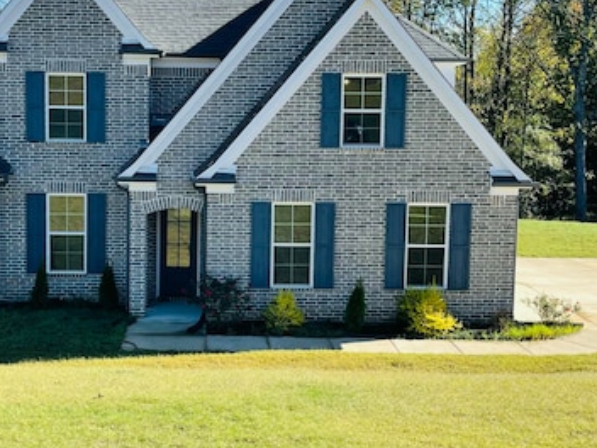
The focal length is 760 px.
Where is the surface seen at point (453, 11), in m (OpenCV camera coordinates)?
(8.35, -11.58, 42.47)

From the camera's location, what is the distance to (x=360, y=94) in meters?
15.5

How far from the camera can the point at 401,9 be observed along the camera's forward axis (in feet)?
139

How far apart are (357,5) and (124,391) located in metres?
9.11

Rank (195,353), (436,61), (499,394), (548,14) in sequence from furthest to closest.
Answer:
(548,14), (436,61), (195,353), (499,394)

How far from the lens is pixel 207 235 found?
15.2m

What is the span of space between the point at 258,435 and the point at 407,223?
8.93m

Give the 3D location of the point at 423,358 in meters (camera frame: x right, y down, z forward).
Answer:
(2.07, 2.27, 13.25)

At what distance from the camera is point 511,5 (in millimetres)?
41501

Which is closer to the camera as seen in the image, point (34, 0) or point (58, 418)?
point (58, 418)

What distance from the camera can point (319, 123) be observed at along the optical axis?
15.3 m

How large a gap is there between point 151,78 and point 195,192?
3.52m

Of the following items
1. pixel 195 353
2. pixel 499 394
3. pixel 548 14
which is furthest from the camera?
pixel 548 14

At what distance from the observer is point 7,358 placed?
12667mm

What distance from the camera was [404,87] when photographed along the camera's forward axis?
15.4 metres

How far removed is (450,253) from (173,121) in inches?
245

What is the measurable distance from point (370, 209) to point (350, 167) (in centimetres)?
95

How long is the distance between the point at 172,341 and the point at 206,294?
1.39 meters

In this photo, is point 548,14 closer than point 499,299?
No

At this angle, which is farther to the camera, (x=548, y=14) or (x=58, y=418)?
(x=548, y=14)

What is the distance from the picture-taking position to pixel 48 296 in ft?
53.9

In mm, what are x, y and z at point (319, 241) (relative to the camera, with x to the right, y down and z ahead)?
(410, 356, 15565)

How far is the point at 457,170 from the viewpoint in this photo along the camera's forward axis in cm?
1573
